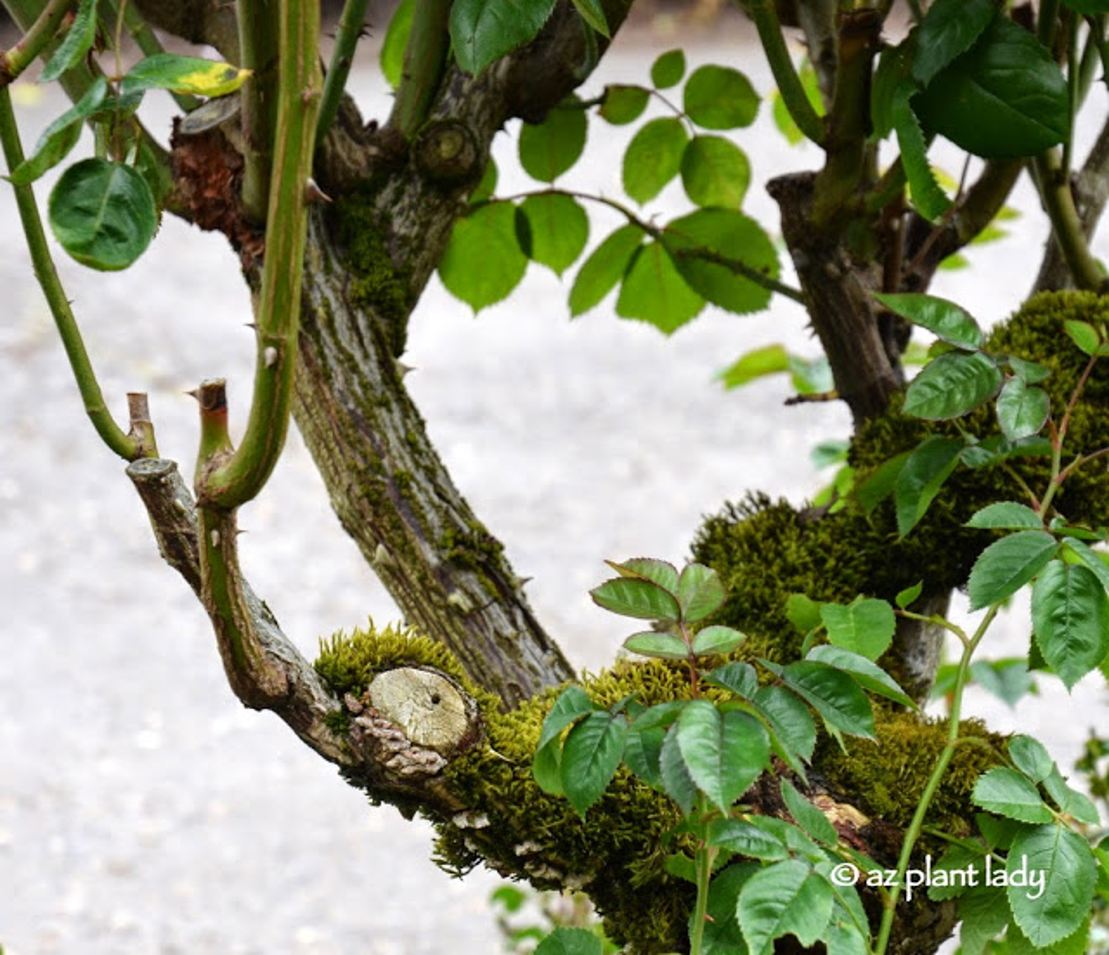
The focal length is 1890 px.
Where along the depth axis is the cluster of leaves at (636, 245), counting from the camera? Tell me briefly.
867mm, roughly.
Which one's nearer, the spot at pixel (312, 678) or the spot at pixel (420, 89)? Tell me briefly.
The spot at pixel (312, 678) is closer to the camera.
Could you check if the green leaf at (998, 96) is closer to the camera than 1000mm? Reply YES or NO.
YES.
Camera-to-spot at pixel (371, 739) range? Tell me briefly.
It's about 639mm away.
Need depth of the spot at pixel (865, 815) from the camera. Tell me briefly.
684mm, roughly.
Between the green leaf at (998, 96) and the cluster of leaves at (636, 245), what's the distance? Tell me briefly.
Roughly 231mm in a straight line.
